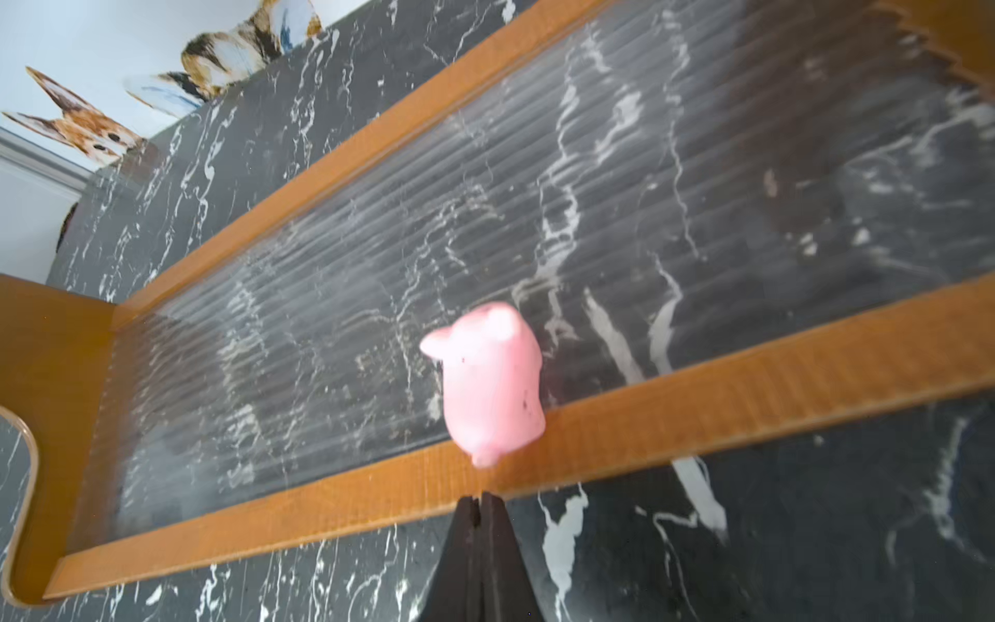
Which border of the image, right or left, is farther from the bottom tier at (700, 410)?
Answer: Left
Which appears later when sweeping across the photo from left to right, the bottom tier at (700, 410) or the plain pink pig-like toy at (493, 382)?
Answer: The bottom tier
